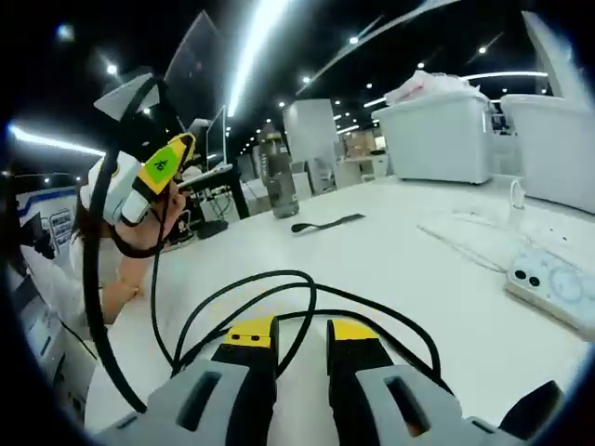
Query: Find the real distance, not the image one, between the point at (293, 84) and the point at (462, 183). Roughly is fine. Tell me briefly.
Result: Close to 457cm.
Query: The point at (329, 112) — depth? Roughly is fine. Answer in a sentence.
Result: I'd estimate 479cm.
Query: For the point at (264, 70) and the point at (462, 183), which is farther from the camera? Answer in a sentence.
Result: The more distant is the point at (264, 70).
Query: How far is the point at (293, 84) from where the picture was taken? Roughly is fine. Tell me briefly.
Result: Estimated at 371cm.
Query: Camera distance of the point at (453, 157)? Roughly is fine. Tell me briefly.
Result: About 44cm from the camera.
